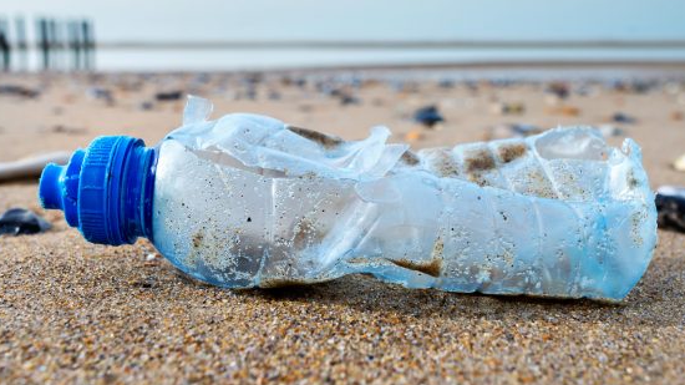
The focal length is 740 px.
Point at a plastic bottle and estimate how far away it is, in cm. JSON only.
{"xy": [369, 207], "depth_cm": 24.4}
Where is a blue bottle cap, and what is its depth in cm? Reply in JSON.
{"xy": [105, 190], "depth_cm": 22.7}
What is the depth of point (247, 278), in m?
0.24
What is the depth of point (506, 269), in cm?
24.4
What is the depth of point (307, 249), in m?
0.24
